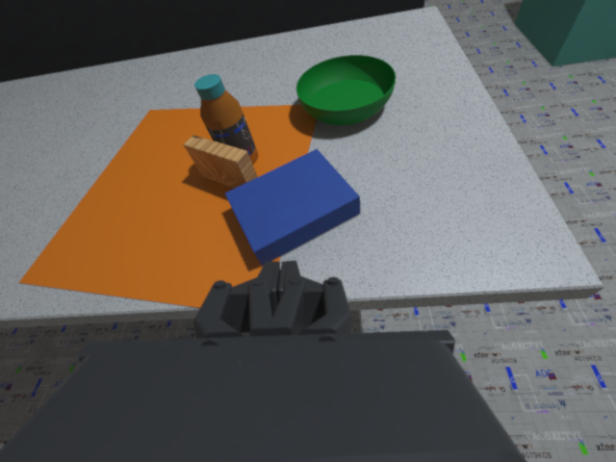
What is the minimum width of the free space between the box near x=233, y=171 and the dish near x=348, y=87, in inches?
5

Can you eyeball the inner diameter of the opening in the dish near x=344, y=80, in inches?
5

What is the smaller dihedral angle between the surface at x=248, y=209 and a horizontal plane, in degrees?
0

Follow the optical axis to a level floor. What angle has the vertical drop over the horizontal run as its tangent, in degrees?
54

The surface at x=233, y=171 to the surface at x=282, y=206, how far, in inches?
3

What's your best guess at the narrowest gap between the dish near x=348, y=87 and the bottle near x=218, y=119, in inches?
3

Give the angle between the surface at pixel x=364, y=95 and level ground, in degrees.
0

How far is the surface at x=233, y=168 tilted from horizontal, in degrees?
90

